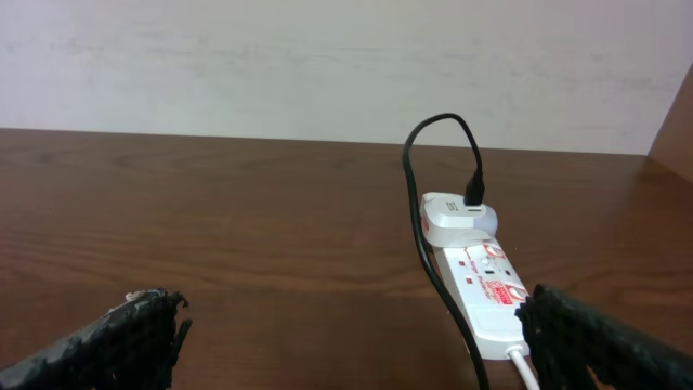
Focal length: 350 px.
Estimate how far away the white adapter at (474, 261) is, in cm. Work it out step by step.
True size ≈ 15.0 cm
Opposite edges: (447, 194), (510, 351)
Size in pixels = √((510 − 447)² + (351 − 194)²) = 169 px
Depth = focal length × true size ÷ size in pixels = 350 × 15.0 ÷ 169 = 31.1 cm
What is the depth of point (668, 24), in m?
0.525
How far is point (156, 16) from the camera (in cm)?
51.9
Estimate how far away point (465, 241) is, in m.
0.340
